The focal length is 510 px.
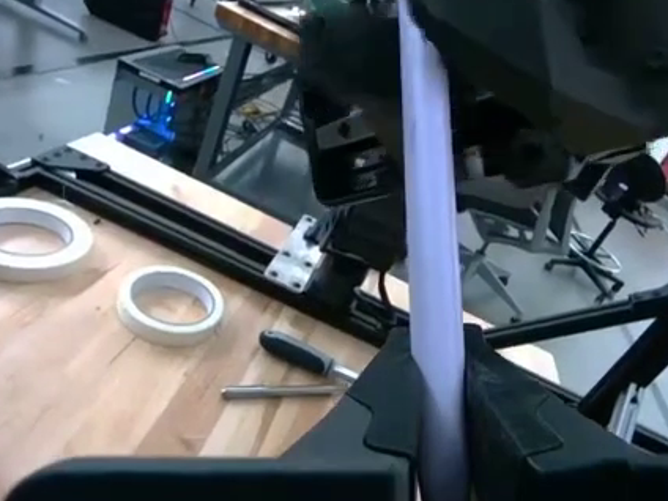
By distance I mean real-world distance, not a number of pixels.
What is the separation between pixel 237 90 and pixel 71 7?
2.672 metres

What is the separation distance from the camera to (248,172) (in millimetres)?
2478

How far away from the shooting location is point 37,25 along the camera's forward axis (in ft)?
11.019

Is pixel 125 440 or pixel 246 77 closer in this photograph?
pixel 125 440

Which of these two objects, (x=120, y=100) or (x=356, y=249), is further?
(x=120, y=100)

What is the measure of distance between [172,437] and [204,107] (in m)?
1.845

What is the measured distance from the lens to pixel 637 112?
116 mm

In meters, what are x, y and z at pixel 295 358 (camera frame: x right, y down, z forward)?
(-0.039, 0.114, 0.541)

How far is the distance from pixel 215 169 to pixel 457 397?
2115mm

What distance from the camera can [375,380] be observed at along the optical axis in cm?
7.9

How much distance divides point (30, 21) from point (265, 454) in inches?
148.76

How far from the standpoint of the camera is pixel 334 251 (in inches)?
23.19

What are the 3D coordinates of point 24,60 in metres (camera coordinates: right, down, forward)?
(-1.620, -0.999, 2.898)

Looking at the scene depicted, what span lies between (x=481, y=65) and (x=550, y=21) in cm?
1.9

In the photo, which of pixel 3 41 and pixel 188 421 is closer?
pixel 188 421

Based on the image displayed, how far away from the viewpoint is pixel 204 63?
2.217m

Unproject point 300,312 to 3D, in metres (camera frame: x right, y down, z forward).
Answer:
(-0.039, 0.075, 0.619)

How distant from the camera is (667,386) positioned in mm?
2468

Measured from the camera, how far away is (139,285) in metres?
0.541

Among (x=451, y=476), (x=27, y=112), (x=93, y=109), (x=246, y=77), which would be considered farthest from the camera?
(x=93, y=109)

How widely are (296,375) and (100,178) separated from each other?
35.9 centimetres

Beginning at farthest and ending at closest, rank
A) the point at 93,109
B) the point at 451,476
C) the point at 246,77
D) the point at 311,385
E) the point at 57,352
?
the point at 93,109 > the point at 246,77 > the point at 311,385 > the point at 57,352 > the point at 451,476

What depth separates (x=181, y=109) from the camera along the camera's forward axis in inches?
77.29
